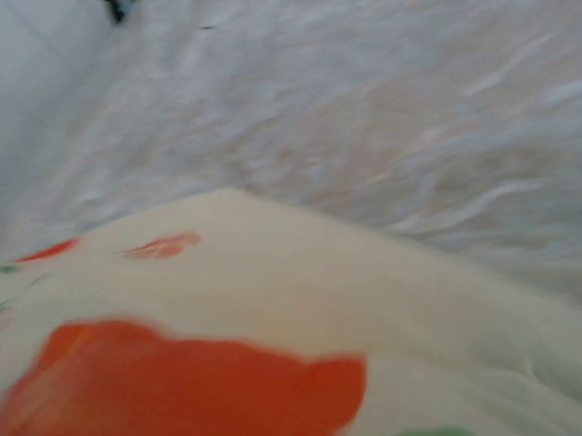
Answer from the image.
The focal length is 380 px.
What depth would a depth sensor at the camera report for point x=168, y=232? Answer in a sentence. Point x=168, y=232 lies at roughly 28.8 cm from the camera.
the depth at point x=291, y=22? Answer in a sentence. The depth of point x=291, y=22 is 37.2 cm.
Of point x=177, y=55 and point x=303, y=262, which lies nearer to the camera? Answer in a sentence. In this photo, of point x=177, y=55 and point x=303, y=262, the one closer to the camera is point x=303, y=262.
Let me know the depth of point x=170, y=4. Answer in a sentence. In camera coordinates, point x=170, y=4 has a depth of 47.6 cm.
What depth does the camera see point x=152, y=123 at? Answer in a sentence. Along the camera's viewing axis, point x=152, y=123 is 37.4 cm out.
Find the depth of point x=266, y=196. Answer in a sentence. Point x=266, y=196 lies at roughly 28.4 cm from the camera.
